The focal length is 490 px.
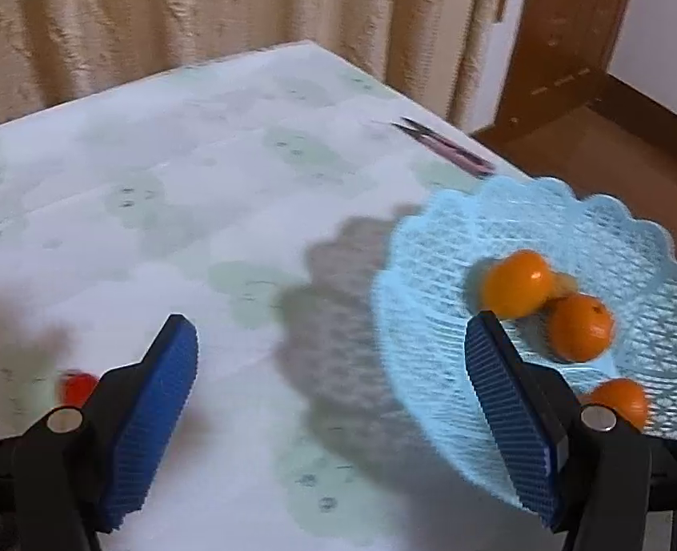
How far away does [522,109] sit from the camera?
1.655 metres

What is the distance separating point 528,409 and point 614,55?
8.254 feet

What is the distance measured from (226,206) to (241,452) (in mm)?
176

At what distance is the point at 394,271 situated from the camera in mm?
245

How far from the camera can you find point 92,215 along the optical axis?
0.314 meters

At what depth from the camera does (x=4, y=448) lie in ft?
0.234

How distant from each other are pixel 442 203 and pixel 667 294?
160 mm

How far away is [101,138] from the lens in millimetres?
370

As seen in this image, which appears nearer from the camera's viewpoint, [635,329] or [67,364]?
[67,364]

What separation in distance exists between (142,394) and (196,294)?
0.202m

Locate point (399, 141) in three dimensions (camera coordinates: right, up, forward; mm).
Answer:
(52, 113, 404)

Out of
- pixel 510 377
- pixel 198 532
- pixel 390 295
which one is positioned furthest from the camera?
pixel 390 295

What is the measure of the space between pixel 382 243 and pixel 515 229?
8.7 centimetres

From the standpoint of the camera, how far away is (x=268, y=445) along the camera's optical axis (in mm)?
228

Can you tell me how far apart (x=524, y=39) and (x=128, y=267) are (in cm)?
149.3

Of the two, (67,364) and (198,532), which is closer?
(198,532)

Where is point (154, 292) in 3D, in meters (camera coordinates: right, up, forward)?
(-0.109, -0.013, 0.280)

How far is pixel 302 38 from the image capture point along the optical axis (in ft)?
2.401

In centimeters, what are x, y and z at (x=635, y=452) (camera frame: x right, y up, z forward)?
(4.8, -3.1, 6.7)

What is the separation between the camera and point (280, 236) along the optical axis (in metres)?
0.320

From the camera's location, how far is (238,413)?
0.779 ft

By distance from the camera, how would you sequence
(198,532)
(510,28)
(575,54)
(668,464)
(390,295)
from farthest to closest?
(575,54), (510,28), (390,295), (198,532), (668,464)

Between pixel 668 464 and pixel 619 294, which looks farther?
pixel 619 294
